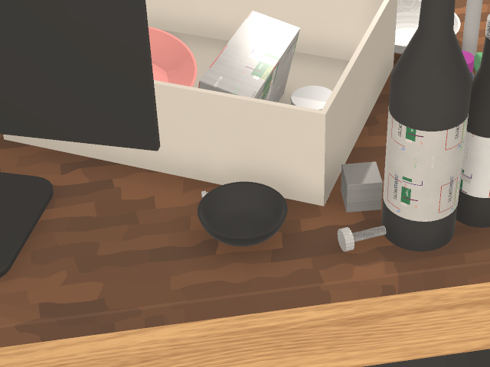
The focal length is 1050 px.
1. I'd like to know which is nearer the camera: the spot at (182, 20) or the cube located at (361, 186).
the cube located at (361, 186)
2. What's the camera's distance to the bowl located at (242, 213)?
~1121 mm
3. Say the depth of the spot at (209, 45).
~1406 mm
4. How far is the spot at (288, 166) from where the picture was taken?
~1118 mm
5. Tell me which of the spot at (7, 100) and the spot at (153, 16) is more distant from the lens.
the spot at (153, 16)
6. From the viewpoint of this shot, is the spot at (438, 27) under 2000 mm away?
yes
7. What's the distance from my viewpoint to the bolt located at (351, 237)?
~1060 mm
